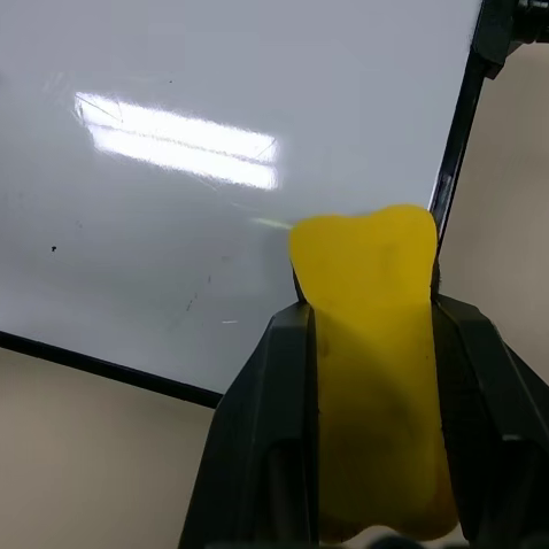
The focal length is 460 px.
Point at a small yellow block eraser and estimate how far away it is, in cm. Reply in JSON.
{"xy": [372, 341], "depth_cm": 9.0}
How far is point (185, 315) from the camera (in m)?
0.114
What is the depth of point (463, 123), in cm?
11.7
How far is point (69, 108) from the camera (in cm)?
11.6
